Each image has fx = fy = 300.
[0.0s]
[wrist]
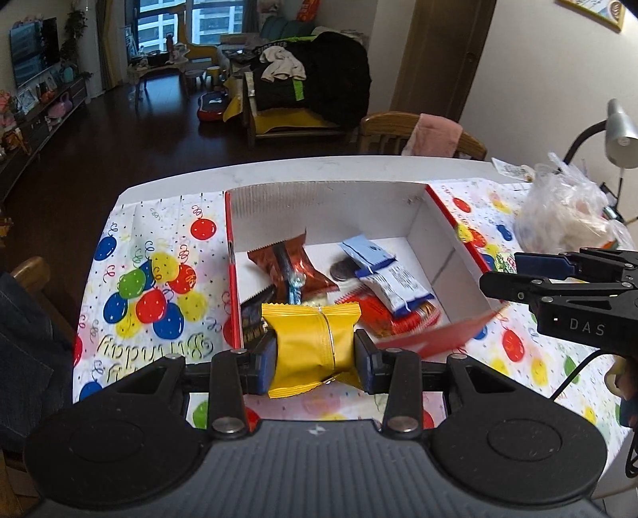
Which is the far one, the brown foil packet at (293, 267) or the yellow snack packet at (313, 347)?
the brown foil packet
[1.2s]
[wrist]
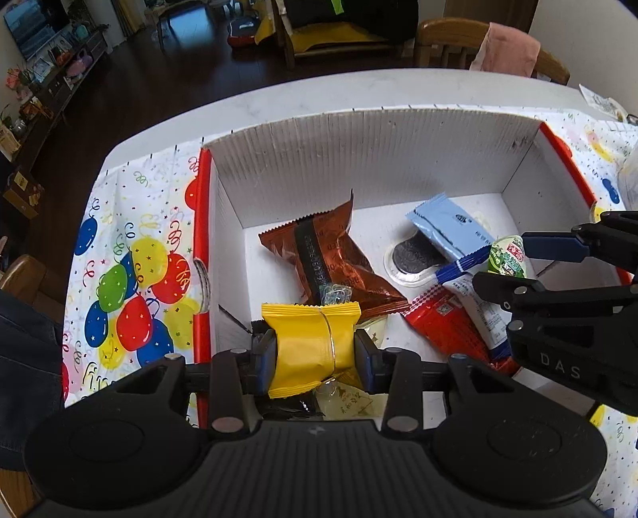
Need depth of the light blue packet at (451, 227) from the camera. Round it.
around 0.23 m
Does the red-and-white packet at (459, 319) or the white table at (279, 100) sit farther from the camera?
the white table
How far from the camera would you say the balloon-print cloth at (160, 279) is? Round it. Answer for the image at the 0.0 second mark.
around 0.36 m
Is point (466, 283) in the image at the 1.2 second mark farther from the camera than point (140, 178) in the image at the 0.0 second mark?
no
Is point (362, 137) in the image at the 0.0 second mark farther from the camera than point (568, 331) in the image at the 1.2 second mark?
yes
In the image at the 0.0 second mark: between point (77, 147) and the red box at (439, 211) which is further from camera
point (77, 147)
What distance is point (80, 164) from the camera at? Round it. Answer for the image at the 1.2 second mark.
around 1.45 m
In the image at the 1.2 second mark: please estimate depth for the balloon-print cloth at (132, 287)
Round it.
around 0.25 m
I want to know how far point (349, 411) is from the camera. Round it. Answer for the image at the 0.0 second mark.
around 0.29 m
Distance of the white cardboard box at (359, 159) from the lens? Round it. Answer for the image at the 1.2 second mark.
around 0.22 m
